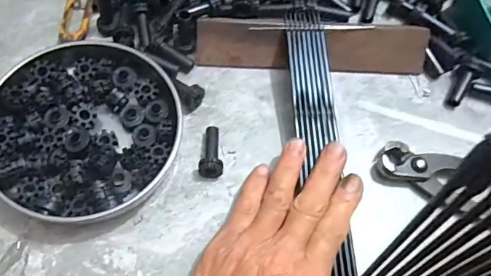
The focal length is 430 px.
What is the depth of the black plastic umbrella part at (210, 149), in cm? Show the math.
Endpoints: (210, 126), (210, 179)
Real size ≈ 3.9 cm
Apparent size = 179 - 126 = 53 px
Distance from the camera = focal length × real size / apparent size = 430 × 3.9 / 53 = 31.6 cm
